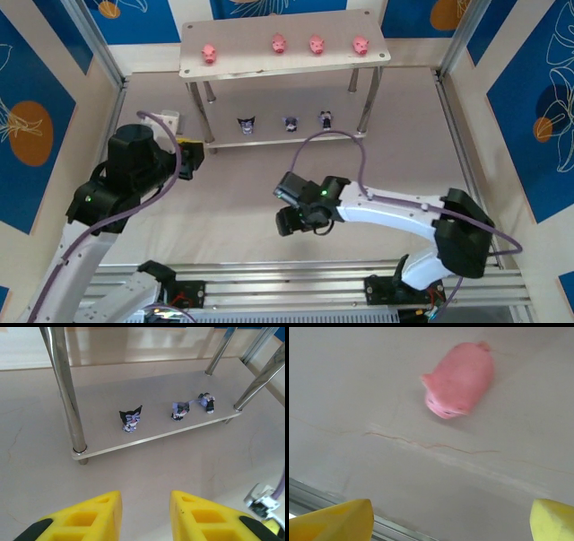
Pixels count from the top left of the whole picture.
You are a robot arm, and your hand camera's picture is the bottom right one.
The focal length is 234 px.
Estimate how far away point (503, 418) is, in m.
0.15
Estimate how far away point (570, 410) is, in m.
0.14
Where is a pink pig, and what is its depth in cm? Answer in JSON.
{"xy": [459, 386], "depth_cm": 12.5}
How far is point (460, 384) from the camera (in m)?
0.12
